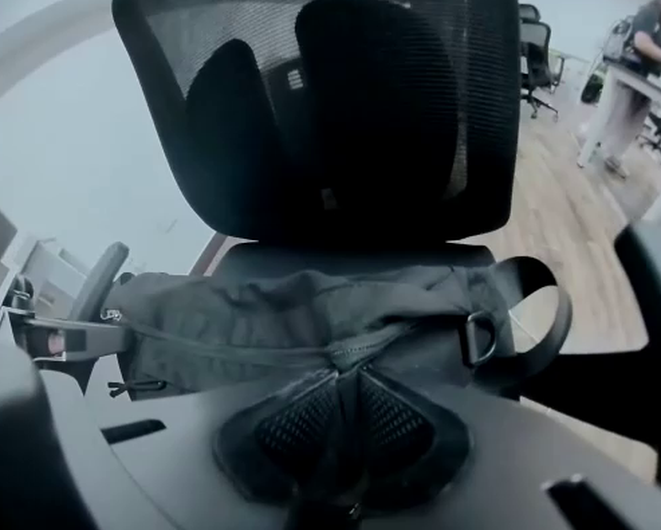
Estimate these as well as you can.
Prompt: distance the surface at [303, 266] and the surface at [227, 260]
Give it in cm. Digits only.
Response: 17.0

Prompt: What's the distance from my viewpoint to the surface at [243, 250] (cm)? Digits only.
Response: 37.8

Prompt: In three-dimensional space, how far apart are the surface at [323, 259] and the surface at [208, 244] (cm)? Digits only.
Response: 105.3

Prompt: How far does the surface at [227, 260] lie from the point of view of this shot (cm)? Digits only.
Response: 37.1

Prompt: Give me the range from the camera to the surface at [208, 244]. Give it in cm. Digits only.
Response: 108.8

